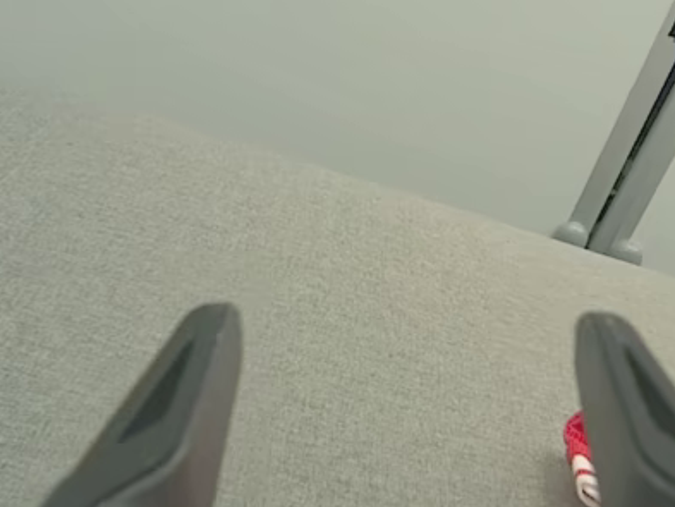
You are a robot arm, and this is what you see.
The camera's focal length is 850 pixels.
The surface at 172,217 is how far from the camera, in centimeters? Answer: Approx. 43.7 cm
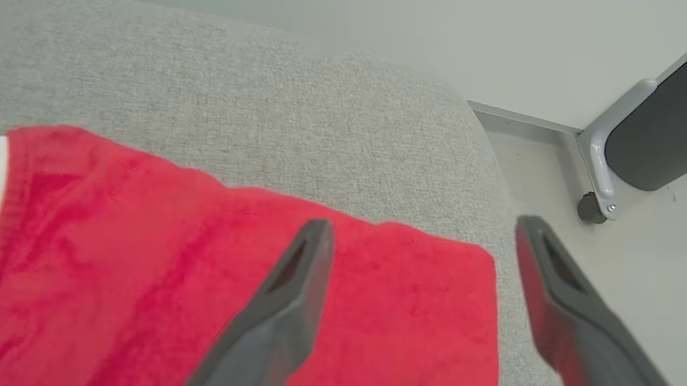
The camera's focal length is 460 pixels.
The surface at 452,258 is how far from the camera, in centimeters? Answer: Approx. 19.8 cm
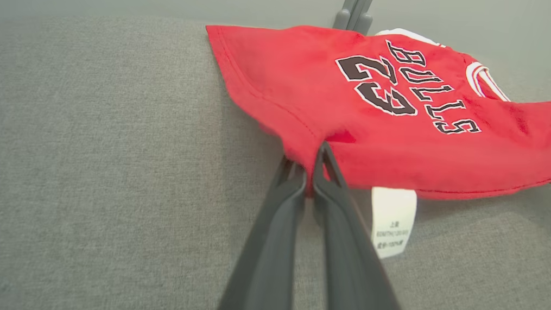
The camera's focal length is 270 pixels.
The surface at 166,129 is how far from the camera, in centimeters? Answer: Approx. 23.6 cm
